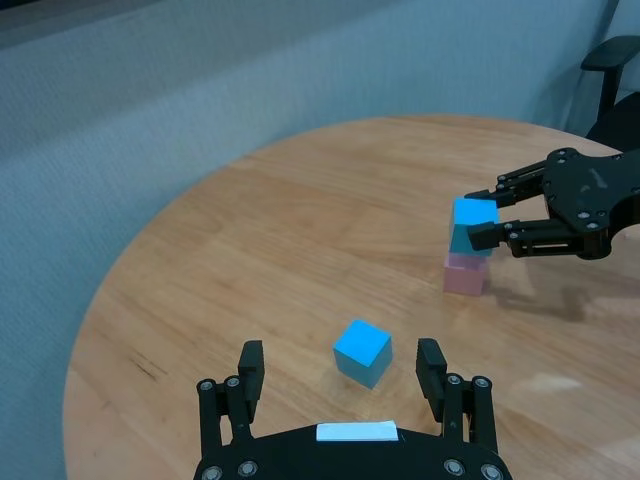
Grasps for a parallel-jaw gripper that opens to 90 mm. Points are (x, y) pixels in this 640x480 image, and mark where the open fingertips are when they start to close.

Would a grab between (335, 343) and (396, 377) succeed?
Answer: Yes

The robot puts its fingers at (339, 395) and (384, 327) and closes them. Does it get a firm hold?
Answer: Yes

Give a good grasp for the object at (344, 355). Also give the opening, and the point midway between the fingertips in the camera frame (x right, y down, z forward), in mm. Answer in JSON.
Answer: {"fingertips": [[338, 402], [385, 321]], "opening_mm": 74, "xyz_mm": [35, 84, 286]}

